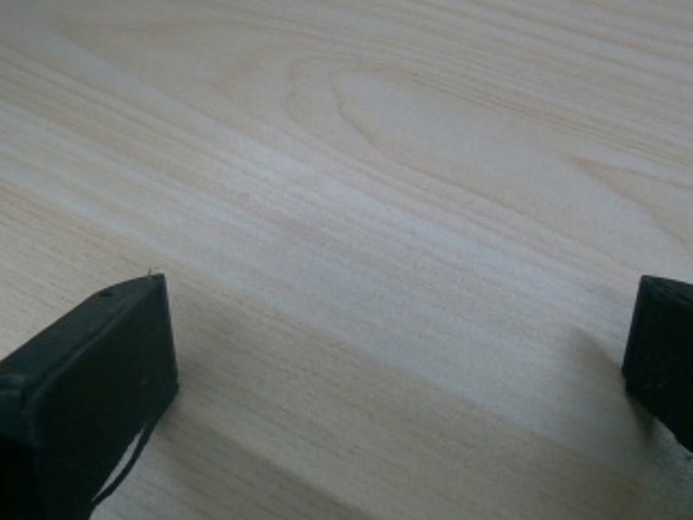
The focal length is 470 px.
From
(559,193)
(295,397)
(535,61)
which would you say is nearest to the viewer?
(295,397)

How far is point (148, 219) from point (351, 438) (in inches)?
2.84

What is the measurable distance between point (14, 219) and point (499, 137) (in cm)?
12.7

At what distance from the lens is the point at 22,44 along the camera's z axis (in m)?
0.15

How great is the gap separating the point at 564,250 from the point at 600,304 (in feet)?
0.05

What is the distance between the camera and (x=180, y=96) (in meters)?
0.14

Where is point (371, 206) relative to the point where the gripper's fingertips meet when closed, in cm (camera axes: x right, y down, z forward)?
(-0.5, -2.0, 0.5)

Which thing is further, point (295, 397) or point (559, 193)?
point (559, 193)

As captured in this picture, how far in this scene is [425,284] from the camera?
0.354 feet

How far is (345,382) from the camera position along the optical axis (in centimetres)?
9.8

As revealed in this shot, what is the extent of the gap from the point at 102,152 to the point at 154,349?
0.252 feet

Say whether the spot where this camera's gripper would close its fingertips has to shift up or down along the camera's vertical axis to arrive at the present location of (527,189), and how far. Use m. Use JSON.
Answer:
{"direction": "up", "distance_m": 0.024}

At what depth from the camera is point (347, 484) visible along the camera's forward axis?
90mm

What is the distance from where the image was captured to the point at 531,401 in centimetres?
9.5

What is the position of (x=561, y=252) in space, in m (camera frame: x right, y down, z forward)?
(0.051, -0.002, 0.111)

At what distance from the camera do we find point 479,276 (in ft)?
0.36

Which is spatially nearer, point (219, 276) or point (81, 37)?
point (219, 276)

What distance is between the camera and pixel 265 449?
0.304 feet

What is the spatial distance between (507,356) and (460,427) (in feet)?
0.06

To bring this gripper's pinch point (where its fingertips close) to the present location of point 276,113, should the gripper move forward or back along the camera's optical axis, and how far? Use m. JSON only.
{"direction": "forward", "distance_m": 0.020}

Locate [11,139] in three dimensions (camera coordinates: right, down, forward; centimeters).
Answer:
(-9.2, -3.3, 13.1)

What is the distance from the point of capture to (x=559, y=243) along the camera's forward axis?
4.39 inches

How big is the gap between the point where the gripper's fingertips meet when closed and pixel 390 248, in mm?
9

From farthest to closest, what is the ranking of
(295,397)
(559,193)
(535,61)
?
(535,61), (559,193), (295,397)

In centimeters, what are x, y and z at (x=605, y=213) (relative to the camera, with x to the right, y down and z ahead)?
(6.4, -1.2, 11.5)

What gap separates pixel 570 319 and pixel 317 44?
0.11 meters

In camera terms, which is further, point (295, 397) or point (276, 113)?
point (276, 113)
